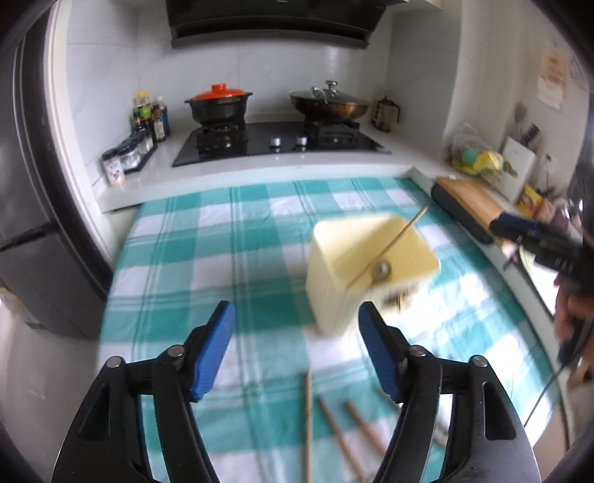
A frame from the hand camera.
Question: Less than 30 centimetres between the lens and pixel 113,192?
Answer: no

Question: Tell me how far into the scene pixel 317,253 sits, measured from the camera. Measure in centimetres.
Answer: It's roughly 29.5 centimetres from the lens.

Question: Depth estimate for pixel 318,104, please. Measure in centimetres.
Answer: About 67.5 centimetres from the camera.

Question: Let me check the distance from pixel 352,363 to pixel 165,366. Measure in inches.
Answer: Around 11.5 inches.

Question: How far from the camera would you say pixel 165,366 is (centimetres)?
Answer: It's about 6.5 centimetres away.

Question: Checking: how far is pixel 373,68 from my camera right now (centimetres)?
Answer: 89.5 centimetres or so.

